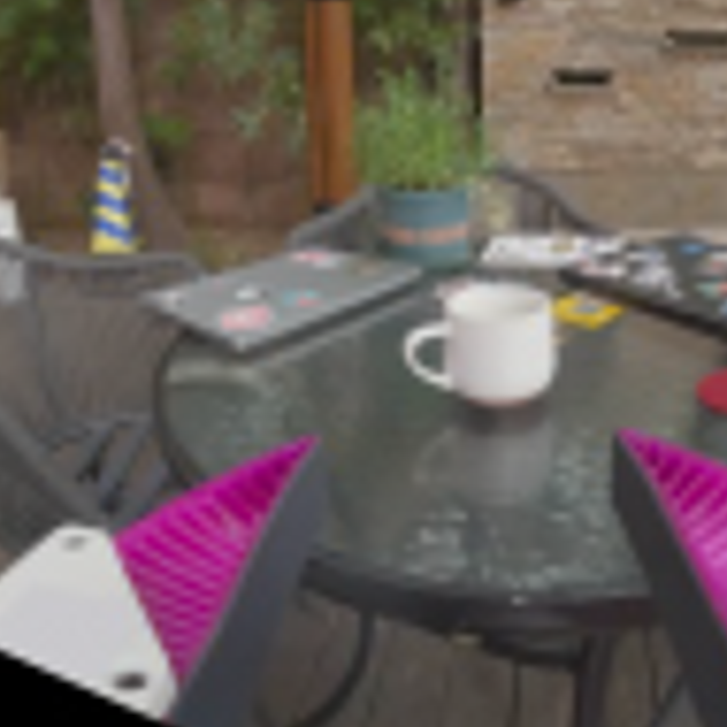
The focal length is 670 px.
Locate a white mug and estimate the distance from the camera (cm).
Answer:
(485, 340), 52.3 cm

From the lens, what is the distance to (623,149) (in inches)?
133.23

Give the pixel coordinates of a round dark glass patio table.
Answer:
[378,478]

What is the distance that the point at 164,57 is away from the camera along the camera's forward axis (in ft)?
11.83

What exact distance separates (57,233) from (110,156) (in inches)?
46.51

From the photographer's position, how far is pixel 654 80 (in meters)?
3.16

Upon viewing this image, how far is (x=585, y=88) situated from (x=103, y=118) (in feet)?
8.90

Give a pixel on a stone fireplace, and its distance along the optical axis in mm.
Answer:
(684,34), 3003 mm

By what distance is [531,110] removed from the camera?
3.42 meters

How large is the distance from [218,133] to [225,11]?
117.2 centimetres

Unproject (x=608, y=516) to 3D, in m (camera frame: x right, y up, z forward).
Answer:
(0.152, -0.106, 0.409)

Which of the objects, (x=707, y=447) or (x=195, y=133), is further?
(x=195, y=133)

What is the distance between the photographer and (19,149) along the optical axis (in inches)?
155.46

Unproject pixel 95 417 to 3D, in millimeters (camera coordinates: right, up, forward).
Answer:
(-519, -130, 1233)

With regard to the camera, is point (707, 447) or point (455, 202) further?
point (455, 202)

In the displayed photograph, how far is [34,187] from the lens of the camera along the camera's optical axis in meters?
4.05

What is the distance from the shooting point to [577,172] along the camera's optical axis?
3.50 meters

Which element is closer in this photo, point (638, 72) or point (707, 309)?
point (707, 309)

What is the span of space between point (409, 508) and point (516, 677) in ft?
2.87

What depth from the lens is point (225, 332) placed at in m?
0.71
